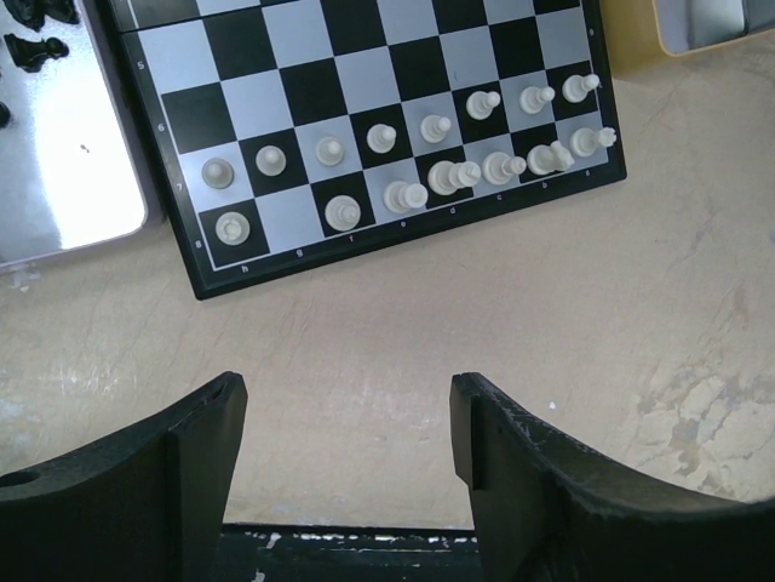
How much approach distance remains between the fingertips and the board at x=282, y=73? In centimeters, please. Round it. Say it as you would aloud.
Twenty centimetres.
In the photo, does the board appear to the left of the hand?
Yep.
